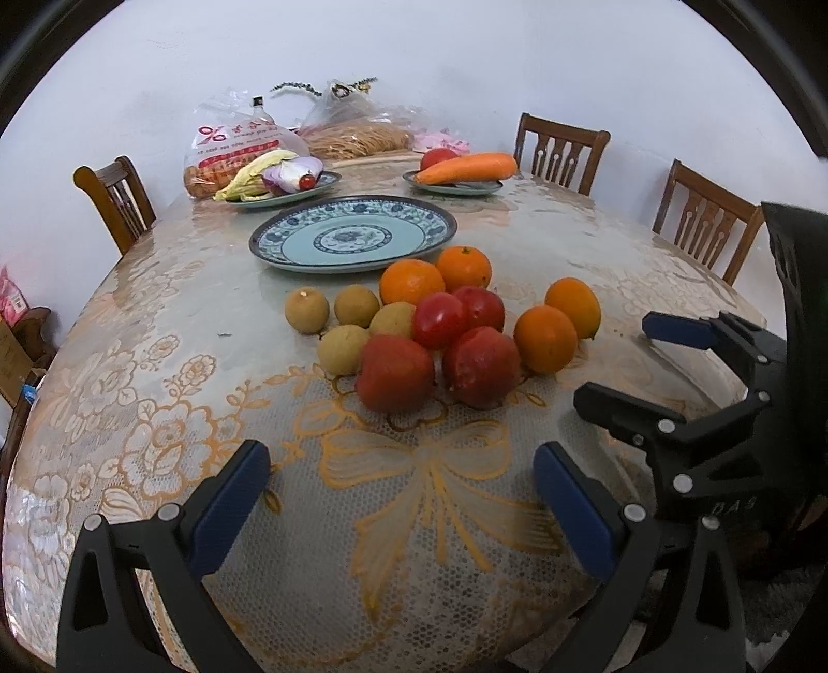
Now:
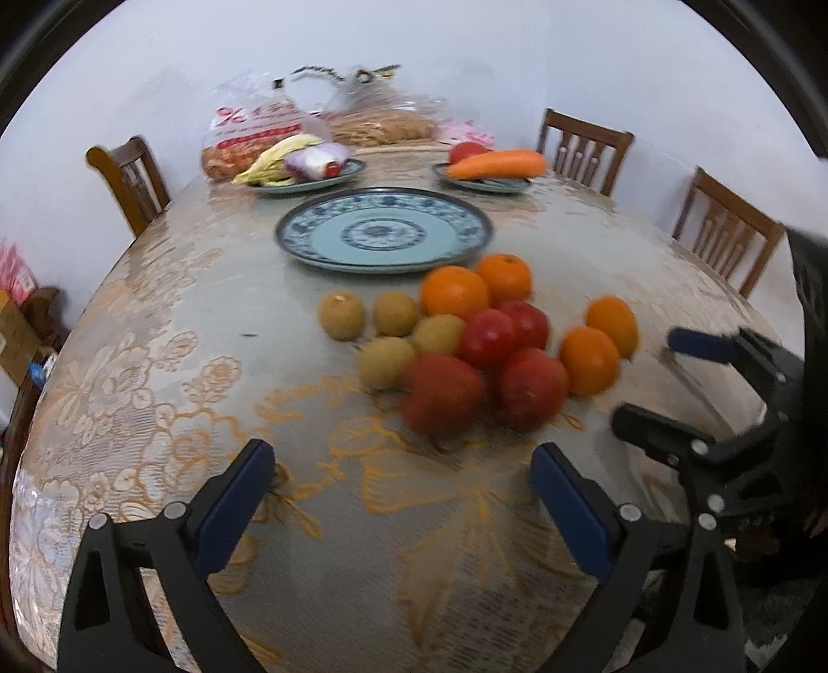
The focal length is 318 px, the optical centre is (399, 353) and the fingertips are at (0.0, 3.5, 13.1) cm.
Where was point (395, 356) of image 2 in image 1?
[351, 341]
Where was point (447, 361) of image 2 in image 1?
[396, 341]
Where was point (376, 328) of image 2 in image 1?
[338, 320]
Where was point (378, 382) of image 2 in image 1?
[336, 367]
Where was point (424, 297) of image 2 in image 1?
[382, 289]
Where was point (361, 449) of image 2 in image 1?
[321, 429]
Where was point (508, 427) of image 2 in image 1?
[464, 405]
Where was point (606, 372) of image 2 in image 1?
[562, 347]
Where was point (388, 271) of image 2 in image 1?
[354, 269]
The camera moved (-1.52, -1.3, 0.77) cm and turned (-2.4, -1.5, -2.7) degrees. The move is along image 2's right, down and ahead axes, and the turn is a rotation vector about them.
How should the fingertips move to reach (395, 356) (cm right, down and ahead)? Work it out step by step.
In image 1: (351, 341)
Lens distortion: small
Without the rotation = (351, 341) rotated by (2.4, 1.5, 2.7) degrees = (360, 326)
Parallax in x = 360 − 395 = -35 px
Pixels from centre = 360 − 399 = -39 px
Depth = (focal length × move right − pixels from centre × move ahead) ÷ parallax = (318 × (-1.52) − (-39) × 0.77) ÷ (-35) = (-483.36 − (-30.03)) ÷ (-35) = -453.33 ÷ (-35) = 13.0 cm
Right of the camera = (x − centre x) × depth ÷ focal length = (395 − 399) × 13.0 ÷ 318 = -0.2 cm
Down from the camera = (y − centre y) × depth ÷ focal length = (356 − 353) × 13.0 ÷ 318 = 0.1 cm
From the fingertips = (right, down, depth) − fingertips = (-0.2, 0.1, 13.0) − (0.0, 3.5, 13.1) = (-0.2, -3.4, -0.1) cm
Would the fingertips close on that exact spot? no
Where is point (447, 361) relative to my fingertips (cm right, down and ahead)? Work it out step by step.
In image 1: (396, 341)
Lens distortion: small
Without the rotation = (396, 341) rotated by (2.4, 1.5, 2.7) degrees = (405, 328)
Parallax in x = 405 − 447 = -42 px
Pixels from centre = 405 − 399 = 6 px
Depth = (focal length × move right − pixels from centre × move ahead) ÷ parallax = (318 × (-1.52) − 6 × 0.77) ÷ (-42) = (-483.36 − 4.62) ÷ (-42) = -487.98 ÷ (-42) = 11.6 cm
Right of the camera = (x − centre x) × depth ÷ focal length = (447 − 399) × 11.6 ÷ 318 = 1.8 cm
Down from the camera = (y − centre y) × depth ÷ focal length = (361 − 353) × 11.6 ÷ 318 = 0.3 cm
From the fingertips = (right, down, depth) − fingertips = (1.8, 0.3, 11.6) − (0.0, 3.5, 13.1) = (1.8, -3.2, -1.5) cm
Would the fingertips close on that exact spot? no
